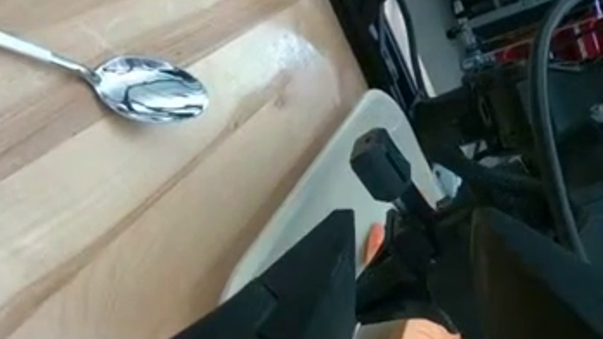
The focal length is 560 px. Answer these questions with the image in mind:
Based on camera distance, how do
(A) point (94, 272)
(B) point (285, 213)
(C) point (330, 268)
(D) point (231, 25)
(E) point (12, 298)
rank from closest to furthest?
(C) point (330, 268), (E) point (12, 298), (A) point (94, 272), (B) point (285, 213), (D) point (231, 25)

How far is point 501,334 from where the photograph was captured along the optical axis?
0.088 meters

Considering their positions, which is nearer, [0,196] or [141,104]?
[0,196]

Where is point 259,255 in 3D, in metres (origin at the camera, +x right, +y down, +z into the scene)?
(-0.021, 0.044, 0.294)

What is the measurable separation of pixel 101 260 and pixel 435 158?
1.200 ft

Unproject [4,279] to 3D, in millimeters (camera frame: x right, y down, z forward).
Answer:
(-104, 38, 209)

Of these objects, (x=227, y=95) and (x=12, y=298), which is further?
(x=227, y=95)

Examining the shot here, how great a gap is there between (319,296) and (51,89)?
0.207 meters

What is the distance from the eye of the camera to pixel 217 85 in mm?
334

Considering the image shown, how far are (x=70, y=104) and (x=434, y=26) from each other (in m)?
3.481

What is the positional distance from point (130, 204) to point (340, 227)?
0.611ft

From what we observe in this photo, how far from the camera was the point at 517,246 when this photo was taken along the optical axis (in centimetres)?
8.4

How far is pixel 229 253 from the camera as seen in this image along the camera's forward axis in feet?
1.011

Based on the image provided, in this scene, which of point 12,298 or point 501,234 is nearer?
point 501,234

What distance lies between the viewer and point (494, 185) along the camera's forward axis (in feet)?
1.036

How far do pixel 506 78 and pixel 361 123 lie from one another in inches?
5.55

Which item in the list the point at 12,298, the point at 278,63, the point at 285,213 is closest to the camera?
the point at 12,298

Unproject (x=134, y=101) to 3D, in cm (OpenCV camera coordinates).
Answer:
(-7.6, -3.2, 26.3)

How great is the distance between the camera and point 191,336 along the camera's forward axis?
6.4cm

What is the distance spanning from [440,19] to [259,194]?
3596 mm

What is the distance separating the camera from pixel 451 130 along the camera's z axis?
1.711 ft

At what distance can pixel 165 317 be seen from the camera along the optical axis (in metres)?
0.263

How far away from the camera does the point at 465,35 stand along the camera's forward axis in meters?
3.730
